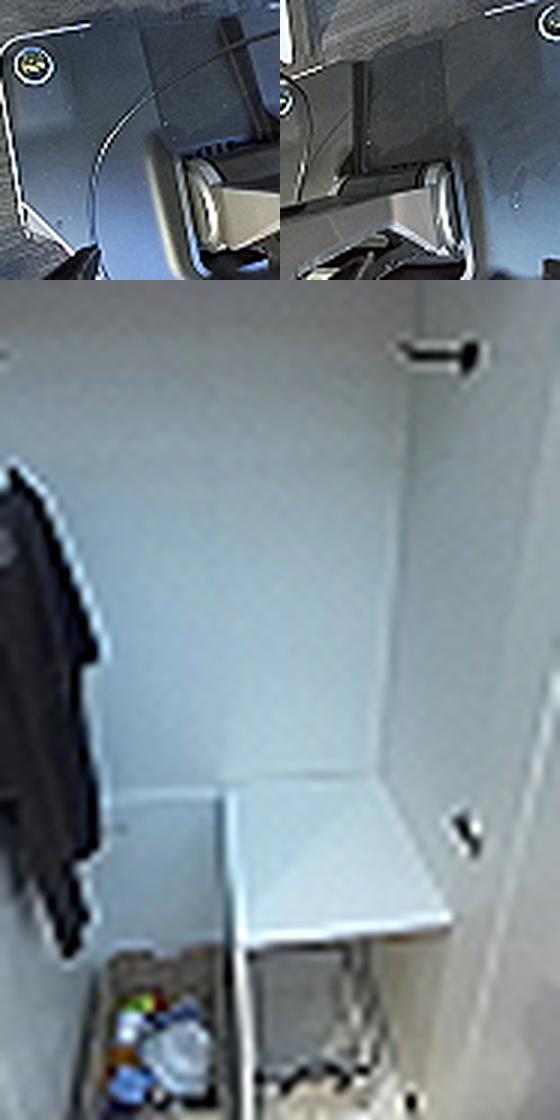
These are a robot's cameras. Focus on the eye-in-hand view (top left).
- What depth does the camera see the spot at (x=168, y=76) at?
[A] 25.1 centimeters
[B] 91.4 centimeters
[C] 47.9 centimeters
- [C]
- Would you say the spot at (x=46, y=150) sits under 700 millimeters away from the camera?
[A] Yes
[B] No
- [A]
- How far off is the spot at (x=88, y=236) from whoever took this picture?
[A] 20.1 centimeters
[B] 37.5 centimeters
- [B]
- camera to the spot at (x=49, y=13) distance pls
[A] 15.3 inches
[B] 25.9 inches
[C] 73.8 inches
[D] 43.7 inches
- [B]
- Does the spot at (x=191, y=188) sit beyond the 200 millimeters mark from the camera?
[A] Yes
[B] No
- [A]
